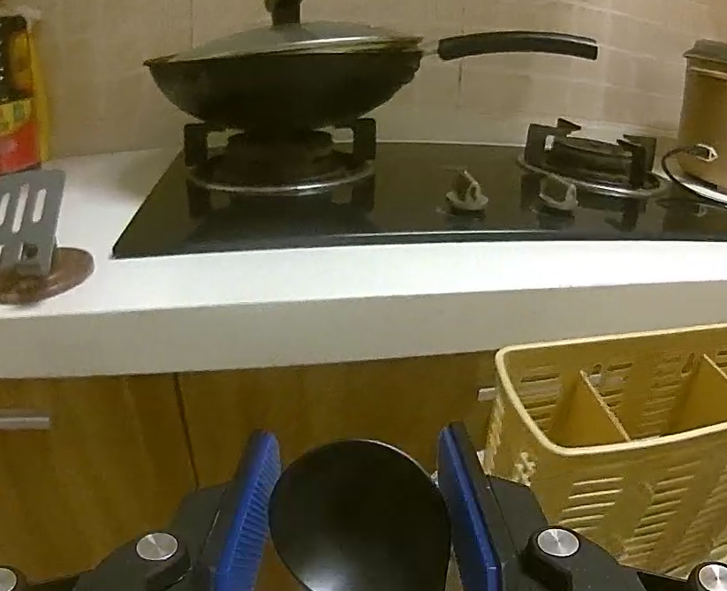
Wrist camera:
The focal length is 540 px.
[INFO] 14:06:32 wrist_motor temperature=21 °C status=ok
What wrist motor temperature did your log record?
21 °C
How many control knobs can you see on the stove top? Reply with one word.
Two
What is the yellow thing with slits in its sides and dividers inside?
It is a plastic basket.
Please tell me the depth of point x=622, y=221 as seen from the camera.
521 mm.
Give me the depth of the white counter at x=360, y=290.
362 mm.
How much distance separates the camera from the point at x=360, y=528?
104 mm.
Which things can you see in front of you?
I can see a lidded wok on a black gas stove, a grey slotted spatula, a white counter, wooden cabinets and a yellow basket.
